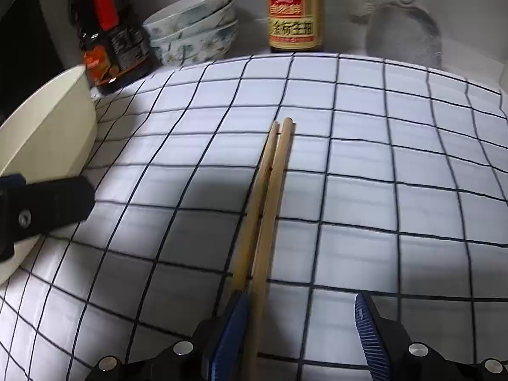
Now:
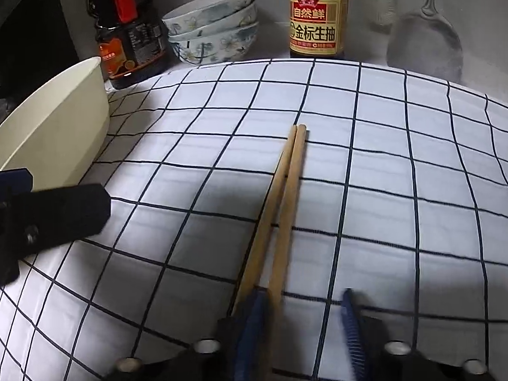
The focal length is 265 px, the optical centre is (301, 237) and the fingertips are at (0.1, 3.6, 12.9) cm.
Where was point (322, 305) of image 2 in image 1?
[305, 289]
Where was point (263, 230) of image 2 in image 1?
[249, 222]
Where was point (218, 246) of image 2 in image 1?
[205, 239]
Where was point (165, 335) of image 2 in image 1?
[159, 327]
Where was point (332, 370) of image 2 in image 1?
[318, 351]
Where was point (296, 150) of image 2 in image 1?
[281, 143]
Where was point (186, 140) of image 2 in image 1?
[171, 140]
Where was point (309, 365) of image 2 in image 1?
[295, 348]
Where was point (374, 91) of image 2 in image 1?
[353, 81]
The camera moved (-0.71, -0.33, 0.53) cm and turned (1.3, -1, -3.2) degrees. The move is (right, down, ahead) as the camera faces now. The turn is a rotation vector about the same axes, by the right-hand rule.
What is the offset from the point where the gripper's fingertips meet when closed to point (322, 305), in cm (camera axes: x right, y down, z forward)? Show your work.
Match in image 1: (305, 289)
Lens distortion: small
Without the rotation = (305, 289) rotated by (-1.3, 1, 3.2) degrees = (307, 296)
Parallax in x = 307 - 322 = -15 px
Pixels from centre = 307 - 301 = 6 px
Depth = (focal length × move right - pixels from centre × move ahead) / parallax = (265 × (-0.71) - 6 × 0.53) / (-15) = (-188.15 - 3.18) / (-15) = -191.33 / (-15) = 12.8 cm
Right of the camera = (x - centre x) × depth / focal length = (322 - 301) × 12.8 / 265 = 1.0 cm
Down from the camera = (y - centre y) × depth / focal length = (305 - 237) × 12.8 / 265 = 3.3 cm
From the fingertips = (right, down, depth) - fingertips = (1.0, 3.3, 12.8) - (0.1, 3.6, 12.9) = (0.9, -0.3, -0.1) cm
Between the fingers? yes
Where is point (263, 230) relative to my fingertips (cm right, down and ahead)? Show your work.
Match in image 1: (249, 222)
Lens distortion: too large to triangulate
Estimated depth ≈ 14.8 cm
Right of the camera = (x - centre x) × depth / focal length = (263 - 301) × 14.8 / 265 = -2.1 cm
Down from the camera = (y - centre y) × depth / focal length = (230 - 237) × 14.8 / 265 = -0.4 cm
From the fingertips = (right, down, depth) - fingertips = (-2.1, -0.4, 14.8) - (0.1, 3.6, 12.9) = (-2.2, -4.0, 1.9) cm
Between the fingers? no
